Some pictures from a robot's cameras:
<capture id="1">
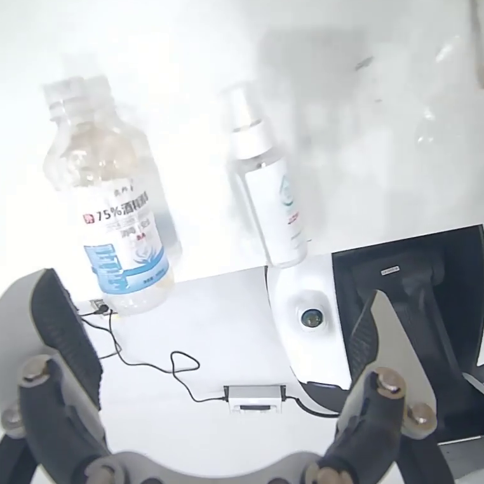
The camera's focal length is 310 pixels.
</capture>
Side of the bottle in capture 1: left.
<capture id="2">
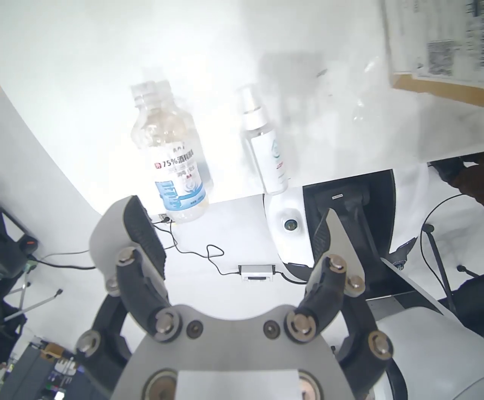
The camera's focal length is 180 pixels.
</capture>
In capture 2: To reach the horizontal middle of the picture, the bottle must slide right.
